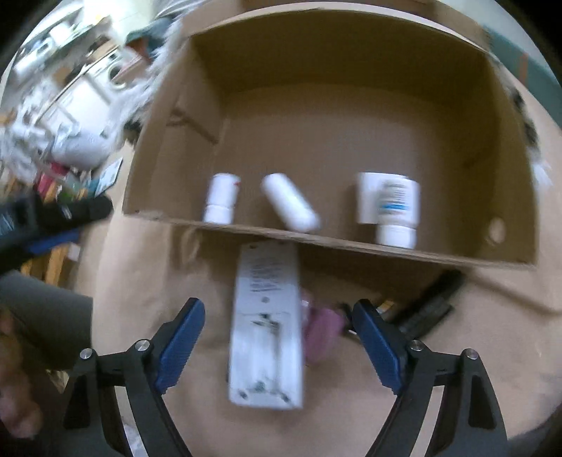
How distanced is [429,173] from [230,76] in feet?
0.767

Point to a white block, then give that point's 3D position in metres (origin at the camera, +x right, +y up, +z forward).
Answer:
(367, 197), at (0.067, 0.035, 0.153)

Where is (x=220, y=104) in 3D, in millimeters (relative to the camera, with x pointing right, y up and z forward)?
(-67, 159, 204)

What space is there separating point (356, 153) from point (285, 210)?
0.094 metres

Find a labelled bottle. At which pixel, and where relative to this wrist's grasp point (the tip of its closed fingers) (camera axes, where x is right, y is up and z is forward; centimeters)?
(395, 211), offset (7.4, 5.7, -0.4)

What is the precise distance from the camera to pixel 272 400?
101 millimetres

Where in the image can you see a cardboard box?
(506,169)

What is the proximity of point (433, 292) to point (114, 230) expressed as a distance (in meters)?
0.374

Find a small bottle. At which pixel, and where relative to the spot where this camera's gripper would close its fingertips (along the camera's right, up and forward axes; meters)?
(221, 202), offset (-0.053, 0.073, 0.058)

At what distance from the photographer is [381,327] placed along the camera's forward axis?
8.2 centimetres

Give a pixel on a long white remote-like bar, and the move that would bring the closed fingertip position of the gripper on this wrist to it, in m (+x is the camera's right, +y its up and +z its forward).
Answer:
(267,334), offset (-0.008, -0.020, -0.003)

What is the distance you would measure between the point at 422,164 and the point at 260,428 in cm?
27.5

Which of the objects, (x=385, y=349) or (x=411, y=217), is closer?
(x=385, y=349)

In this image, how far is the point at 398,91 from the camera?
16.4 cm

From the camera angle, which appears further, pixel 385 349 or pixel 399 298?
pixel 399 298

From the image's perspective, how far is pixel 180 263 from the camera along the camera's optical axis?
0.641ft

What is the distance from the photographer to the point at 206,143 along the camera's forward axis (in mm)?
200

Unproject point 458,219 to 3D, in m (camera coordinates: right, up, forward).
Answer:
(0.169, 0.023, 0.151)

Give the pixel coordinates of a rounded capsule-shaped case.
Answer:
(291, 202)

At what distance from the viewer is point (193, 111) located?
16.7cm

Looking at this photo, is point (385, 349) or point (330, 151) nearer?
point (385, 349)

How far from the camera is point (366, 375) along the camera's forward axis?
133 mm

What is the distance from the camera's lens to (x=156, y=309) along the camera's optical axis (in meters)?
0.183
